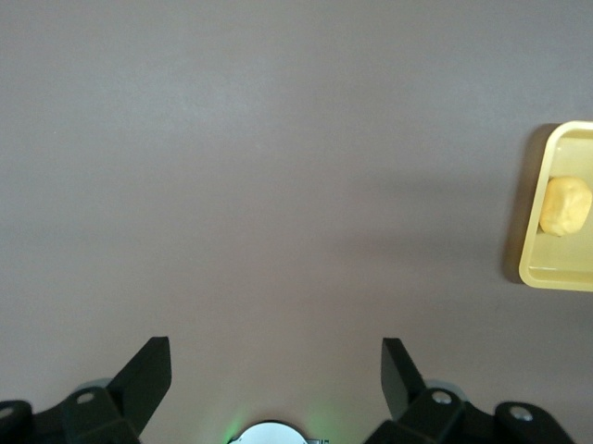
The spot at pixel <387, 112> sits 21.5 inches from the camera.
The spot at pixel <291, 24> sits 20.7 inches from the camera.
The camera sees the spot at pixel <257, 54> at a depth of 21.1 inches.
